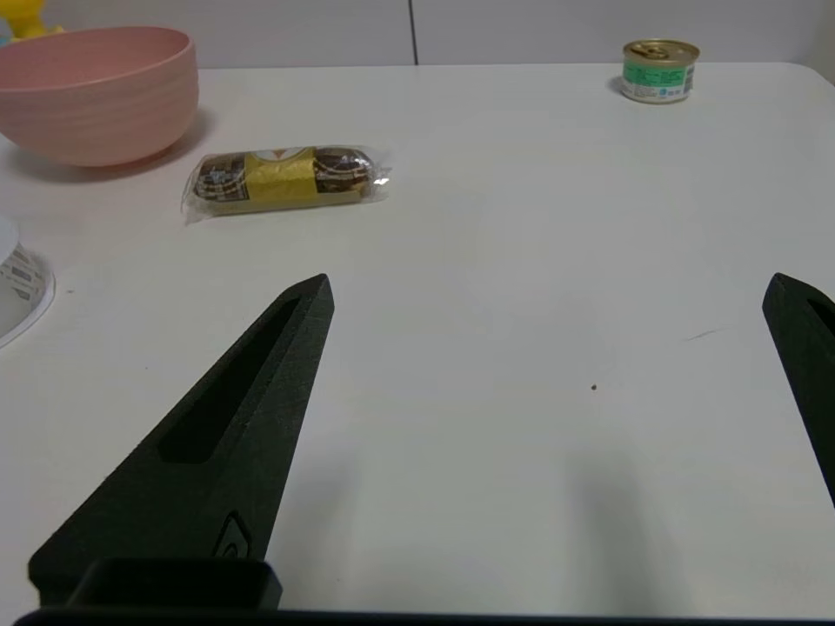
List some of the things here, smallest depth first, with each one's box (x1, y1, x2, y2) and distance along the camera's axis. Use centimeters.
1. packaged chocolate cake roll: [183, 146, 388, 223], 35.2 cm
2. small tin can: [622, 39, 700, 103], 47.4 cm

